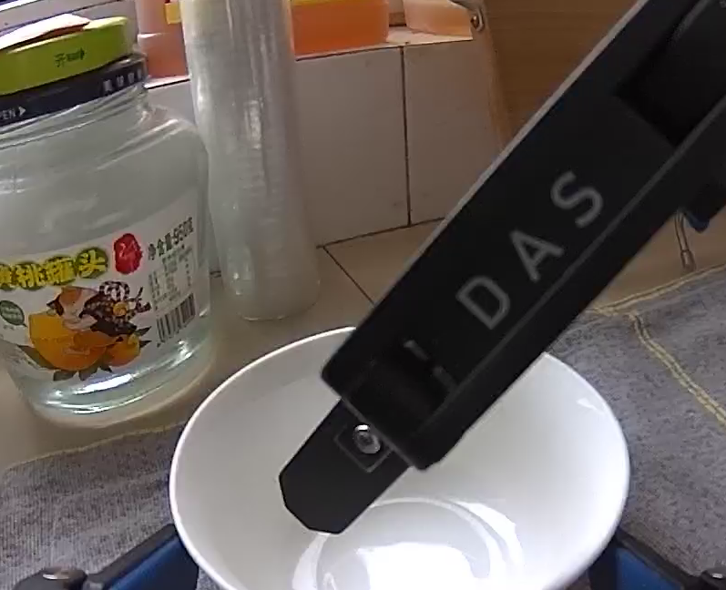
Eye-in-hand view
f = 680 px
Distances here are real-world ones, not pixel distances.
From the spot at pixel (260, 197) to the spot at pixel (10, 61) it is 5.0 in.
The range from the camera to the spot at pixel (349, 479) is 4.4 in.
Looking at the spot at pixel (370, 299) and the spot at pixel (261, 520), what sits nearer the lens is the spot at pixel (261, 520).
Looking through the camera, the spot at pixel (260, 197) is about 11.5 in away.
